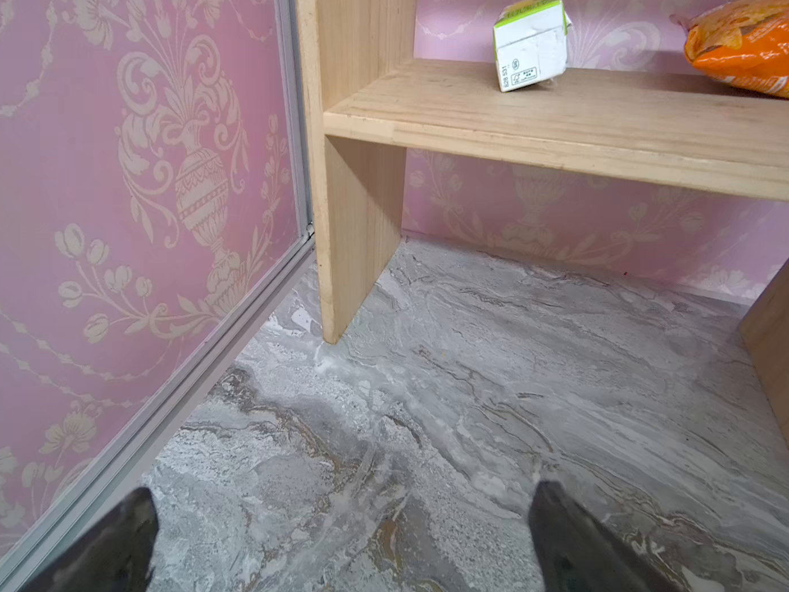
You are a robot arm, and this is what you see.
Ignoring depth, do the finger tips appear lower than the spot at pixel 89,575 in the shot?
No.
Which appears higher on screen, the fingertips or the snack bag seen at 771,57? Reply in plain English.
In the picture, the snack bag seen at 771,57 appears higher than the fingertips.
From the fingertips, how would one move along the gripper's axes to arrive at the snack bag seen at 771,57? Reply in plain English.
10.3 inches right, 3.9 inches up and 8.1 inches forward.
